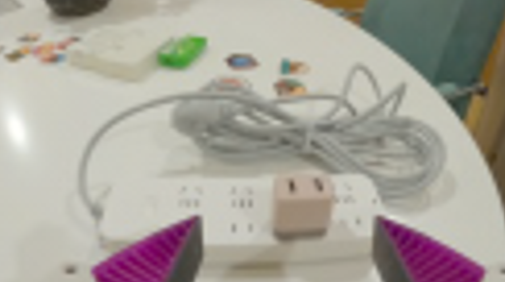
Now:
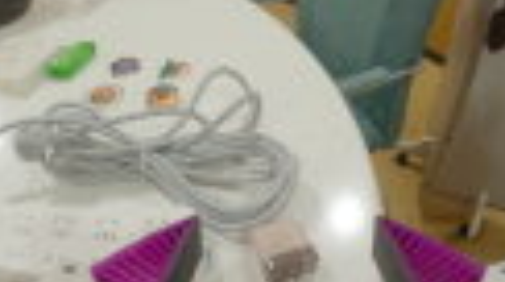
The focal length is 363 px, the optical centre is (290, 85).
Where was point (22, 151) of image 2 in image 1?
[181, 125]
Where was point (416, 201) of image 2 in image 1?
hidden
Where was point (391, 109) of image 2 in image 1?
hidden
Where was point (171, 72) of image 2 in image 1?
[291, 69]
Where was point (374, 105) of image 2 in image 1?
hidden
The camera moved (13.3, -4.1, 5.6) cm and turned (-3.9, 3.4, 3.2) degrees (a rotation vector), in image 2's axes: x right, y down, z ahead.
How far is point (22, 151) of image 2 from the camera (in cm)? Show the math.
In image 1: (181, 125)
Lens distortion: too large to triangulate
Estimated depth ≈ 26.2 cm
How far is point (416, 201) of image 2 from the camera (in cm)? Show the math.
In image 1: hidden, so can't triangulate
Estimated depth ≈ 127.8 cm
